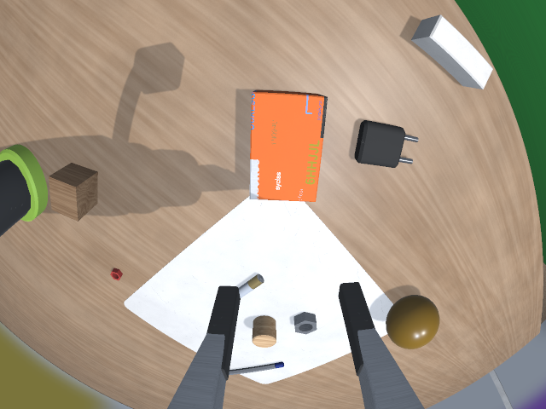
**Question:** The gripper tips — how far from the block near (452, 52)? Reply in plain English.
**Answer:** 18.9 cm in a straight line.

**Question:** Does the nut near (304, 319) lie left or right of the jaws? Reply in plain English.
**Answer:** The nut near (304, 319)? right.

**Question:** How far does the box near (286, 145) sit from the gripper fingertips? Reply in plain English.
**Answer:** Estimated at 9.0 cm.

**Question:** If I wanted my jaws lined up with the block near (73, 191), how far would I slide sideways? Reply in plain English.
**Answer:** 17.7 cm to the left to line up with the block near (73, 191).

